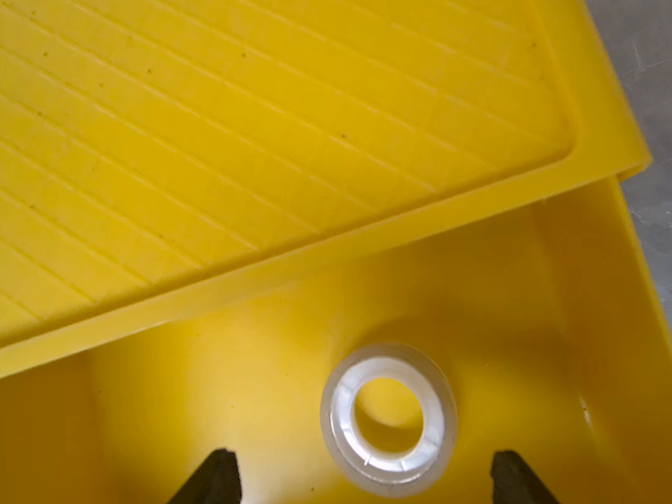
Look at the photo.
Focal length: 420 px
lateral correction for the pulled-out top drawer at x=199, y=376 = left
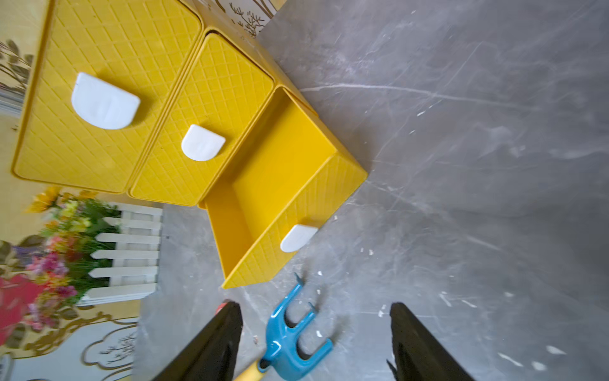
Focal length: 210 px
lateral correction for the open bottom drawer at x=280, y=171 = left
